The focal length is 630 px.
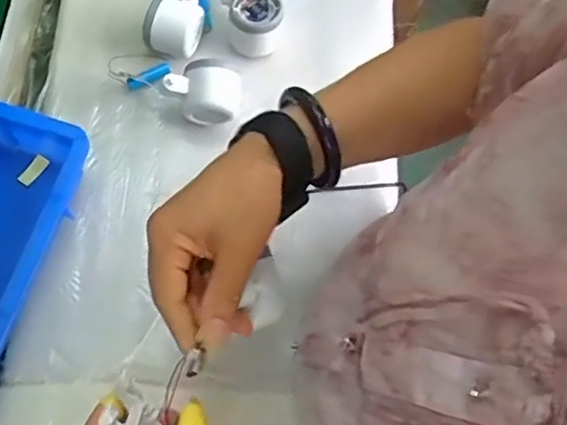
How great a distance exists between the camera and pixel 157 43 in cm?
64.6

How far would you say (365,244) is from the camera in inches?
22.34

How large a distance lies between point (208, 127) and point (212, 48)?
0.336 ft

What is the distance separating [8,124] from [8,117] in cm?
1.6

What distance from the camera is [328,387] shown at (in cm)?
48.9

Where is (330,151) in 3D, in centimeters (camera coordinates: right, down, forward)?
(2.7, -3.9, 39.5)

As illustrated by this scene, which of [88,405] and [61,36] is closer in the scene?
[88,405]

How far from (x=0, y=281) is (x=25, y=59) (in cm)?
25.2

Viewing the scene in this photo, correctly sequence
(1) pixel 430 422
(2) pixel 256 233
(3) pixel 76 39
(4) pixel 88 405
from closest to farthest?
(1) pixel 430 422 < (2) pixel 256 233 < (4) pixel 88 405 < (3) pixel 76 39

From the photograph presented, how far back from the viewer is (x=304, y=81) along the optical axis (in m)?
0.698

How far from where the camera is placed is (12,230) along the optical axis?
1.921 ft

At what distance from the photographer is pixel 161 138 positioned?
642 millimetres

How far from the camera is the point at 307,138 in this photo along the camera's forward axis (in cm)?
39.4

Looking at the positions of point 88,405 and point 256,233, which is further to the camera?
point 88,405

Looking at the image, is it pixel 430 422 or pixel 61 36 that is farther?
pixel 61 36

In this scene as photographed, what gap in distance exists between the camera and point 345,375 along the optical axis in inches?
18.70

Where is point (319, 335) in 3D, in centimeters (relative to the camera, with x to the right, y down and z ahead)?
(2.4, 9.4, 51.4)

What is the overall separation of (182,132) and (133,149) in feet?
0.179

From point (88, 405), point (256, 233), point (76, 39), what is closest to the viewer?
point (256, 233)

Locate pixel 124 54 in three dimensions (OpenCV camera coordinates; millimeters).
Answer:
(-171, -170, 638)

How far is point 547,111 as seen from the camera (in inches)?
12.16

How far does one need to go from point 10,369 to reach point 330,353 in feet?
0.943

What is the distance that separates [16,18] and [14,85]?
0.086 meters
